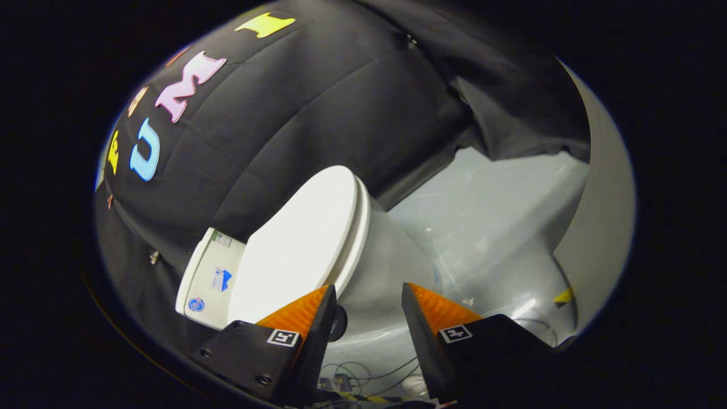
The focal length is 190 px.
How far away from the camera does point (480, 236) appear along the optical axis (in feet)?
1.563

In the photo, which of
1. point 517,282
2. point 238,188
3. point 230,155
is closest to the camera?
point 517,282

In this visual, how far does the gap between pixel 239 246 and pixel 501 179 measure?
93.6 cm

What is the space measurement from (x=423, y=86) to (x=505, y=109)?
13.77 inches

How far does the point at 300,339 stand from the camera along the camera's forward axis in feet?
0.217

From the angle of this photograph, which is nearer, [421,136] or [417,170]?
[421,136]

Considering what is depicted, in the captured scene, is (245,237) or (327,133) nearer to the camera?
(327,133)

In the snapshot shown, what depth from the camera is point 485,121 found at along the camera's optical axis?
59.4 cm

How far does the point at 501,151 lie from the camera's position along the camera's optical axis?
583 millimetres

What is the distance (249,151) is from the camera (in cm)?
56.1

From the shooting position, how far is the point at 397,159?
75.5 centimetres

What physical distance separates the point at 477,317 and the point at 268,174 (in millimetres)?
757

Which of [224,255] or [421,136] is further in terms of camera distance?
[421,136]

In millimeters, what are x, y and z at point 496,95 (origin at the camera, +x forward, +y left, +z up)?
(429, -485, 506)

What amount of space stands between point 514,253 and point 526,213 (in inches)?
5.65

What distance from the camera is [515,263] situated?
0.347 m

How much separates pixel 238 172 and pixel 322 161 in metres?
0.350

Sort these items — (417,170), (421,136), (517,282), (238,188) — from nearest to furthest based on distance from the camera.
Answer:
(517,282) → (238,188) → (421,136) → (417,170)

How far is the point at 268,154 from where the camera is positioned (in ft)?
1.940

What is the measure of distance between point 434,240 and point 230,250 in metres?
0.660

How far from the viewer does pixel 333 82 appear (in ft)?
1.610

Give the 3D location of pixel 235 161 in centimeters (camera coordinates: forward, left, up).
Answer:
(56.3, 51.0, 22.4)

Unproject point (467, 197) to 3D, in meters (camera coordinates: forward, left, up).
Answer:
(0.582, -0.346, 0.059)
